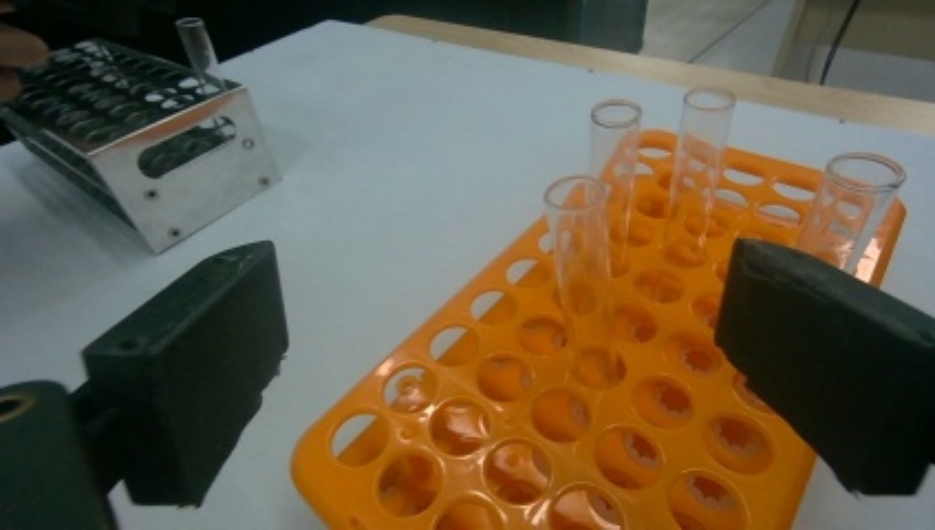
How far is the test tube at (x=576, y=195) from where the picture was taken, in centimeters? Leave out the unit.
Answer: 12.2
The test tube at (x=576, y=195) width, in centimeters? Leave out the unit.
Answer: 1.4
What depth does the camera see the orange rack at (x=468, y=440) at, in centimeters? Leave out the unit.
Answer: 14.7
